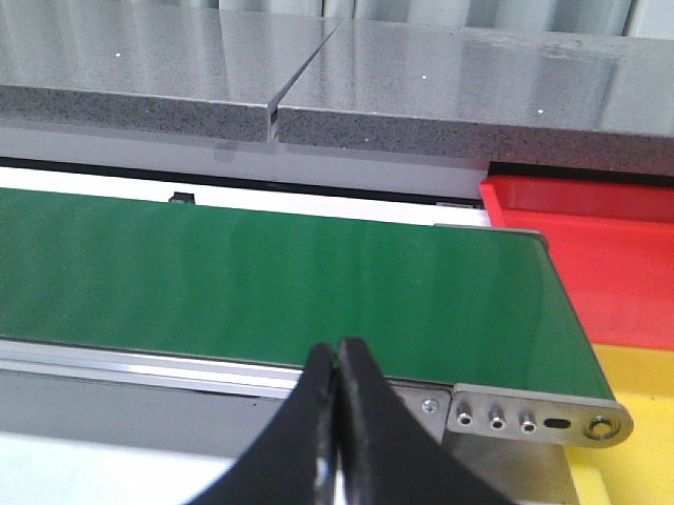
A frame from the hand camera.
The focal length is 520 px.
Please identify which of the spot at pixel (x=533, y=129) and the spot at pixel (x=649, y=340) is nearest the camera.
A. the spot at pixel (x=533, y=129)
B. the spot at pixel (x=649, y=340)
Answer: B. the spot at pixel (x=649, y=340)
The spot at pixel (x=25, y=230) is how far from the camera?
A. 61.0 centimetres
B. 109.7 centimetres
C. 33.9 centimetres
D. 18.9 centimetres
Answer: C. 33.9 centimetres
Measure how far the spot at pixel (x=254, y=423) and the spot at pixel (x=533, y=129) are from each other.
A. 23.4 centimetres
B. 37.1 centimetres
Answer: B. 37.1 centimetres
depth of the spot at pixel (x=464, y=334)
A. 27.1 centimetres
B. 15.4 centimetres
C. 8.8 centimetres
Answer: A. 27.1 centimetres
